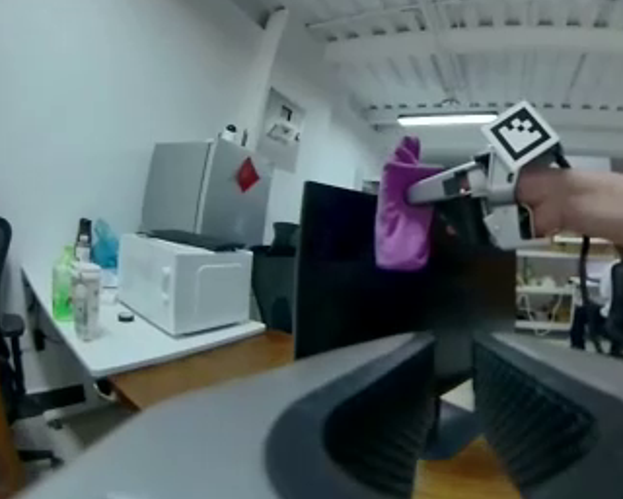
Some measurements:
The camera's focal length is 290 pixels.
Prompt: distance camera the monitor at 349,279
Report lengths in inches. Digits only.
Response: 15.1

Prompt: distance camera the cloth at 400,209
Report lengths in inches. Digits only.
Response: 13.5

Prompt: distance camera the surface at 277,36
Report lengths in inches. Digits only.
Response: 79.9

